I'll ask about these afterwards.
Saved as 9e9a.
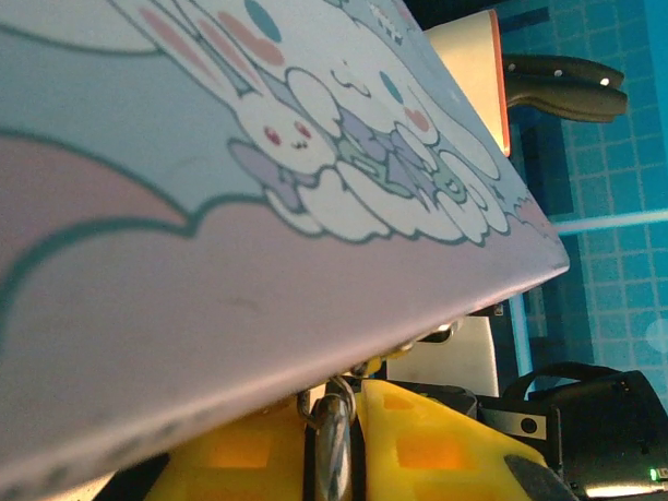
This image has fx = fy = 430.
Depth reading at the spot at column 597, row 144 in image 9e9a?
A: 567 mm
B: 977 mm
A
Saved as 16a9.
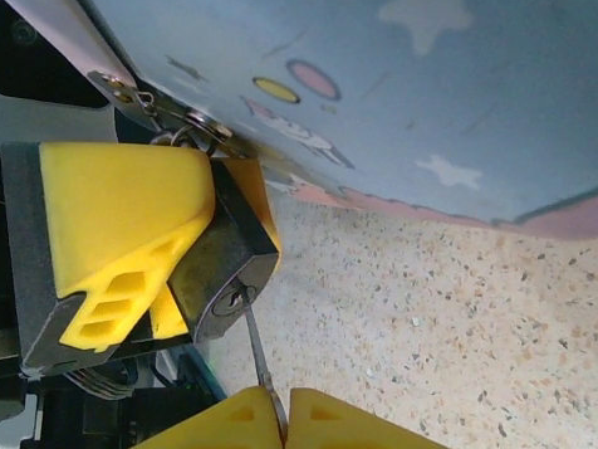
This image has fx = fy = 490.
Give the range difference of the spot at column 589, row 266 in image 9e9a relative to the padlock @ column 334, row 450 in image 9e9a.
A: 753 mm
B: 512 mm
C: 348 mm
B
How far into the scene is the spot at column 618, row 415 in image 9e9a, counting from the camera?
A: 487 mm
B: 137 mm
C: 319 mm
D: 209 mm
D
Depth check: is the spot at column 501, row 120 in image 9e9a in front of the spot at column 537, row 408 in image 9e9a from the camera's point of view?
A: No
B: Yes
A
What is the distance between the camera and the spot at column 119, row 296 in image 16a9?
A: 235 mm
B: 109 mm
B
